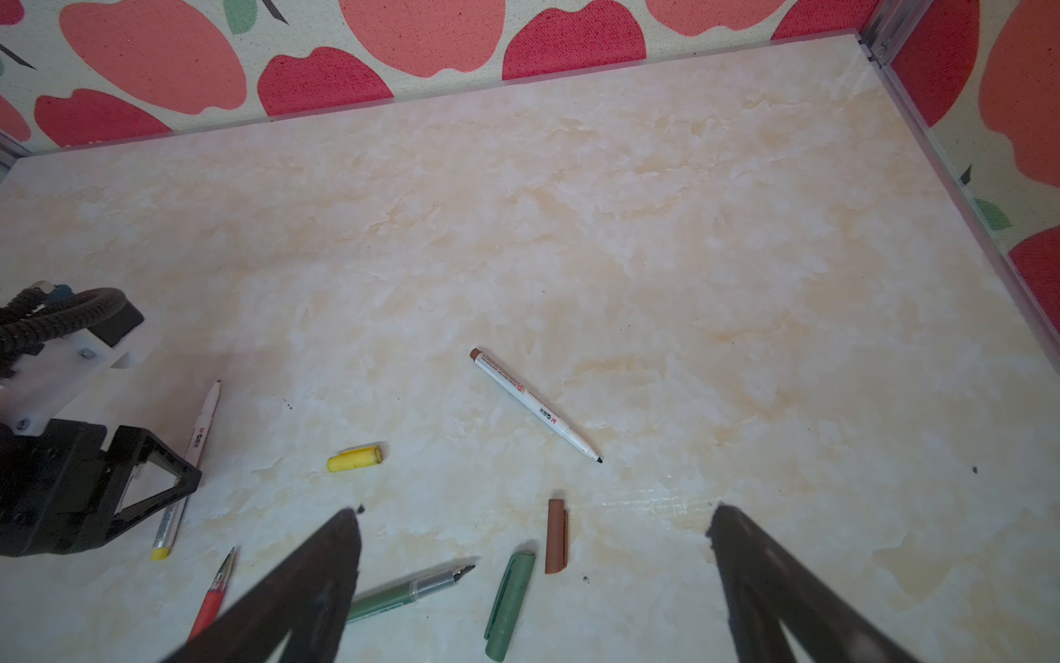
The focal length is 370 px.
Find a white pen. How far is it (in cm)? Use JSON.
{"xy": [480, 357], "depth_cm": 30.9}
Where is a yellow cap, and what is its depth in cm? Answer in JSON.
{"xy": [366, 457], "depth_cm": 28.7}
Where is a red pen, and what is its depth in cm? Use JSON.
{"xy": [218, 583], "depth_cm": 27.1}
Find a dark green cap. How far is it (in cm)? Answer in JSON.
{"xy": [520, 564], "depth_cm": 24.6}
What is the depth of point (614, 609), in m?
0.239
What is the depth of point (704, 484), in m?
0.260
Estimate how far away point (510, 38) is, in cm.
45.3
